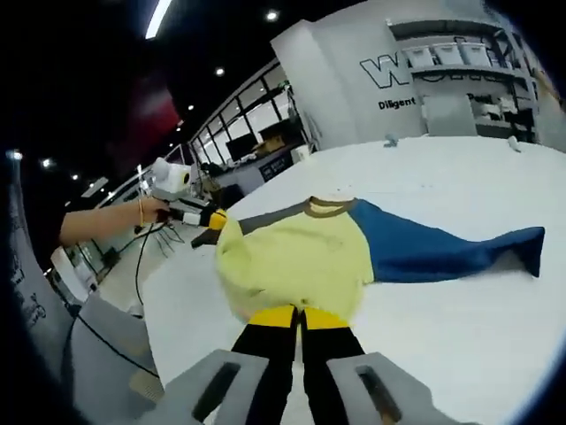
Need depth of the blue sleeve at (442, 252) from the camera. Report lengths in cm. 18.1 centimetres.
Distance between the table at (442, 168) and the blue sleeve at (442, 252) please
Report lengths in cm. 35.8 centimetres.
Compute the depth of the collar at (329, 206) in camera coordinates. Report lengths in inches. 17.1 inches.
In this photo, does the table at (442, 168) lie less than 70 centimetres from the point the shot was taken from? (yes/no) Yes.
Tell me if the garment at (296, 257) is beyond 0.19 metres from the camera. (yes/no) Yes.
